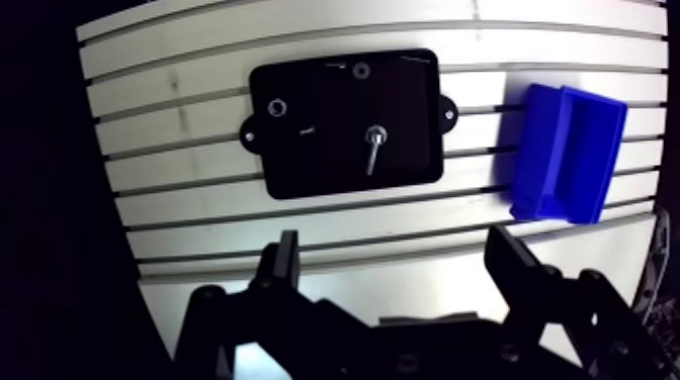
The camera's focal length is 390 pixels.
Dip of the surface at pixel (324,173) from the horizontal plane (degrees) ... 3
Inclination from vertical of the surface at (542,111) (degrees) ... 1
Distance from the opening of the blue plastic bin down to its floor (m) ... 0.074
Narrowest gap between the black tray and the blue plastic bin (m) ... 0.088
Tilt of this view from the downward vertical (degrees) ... 21
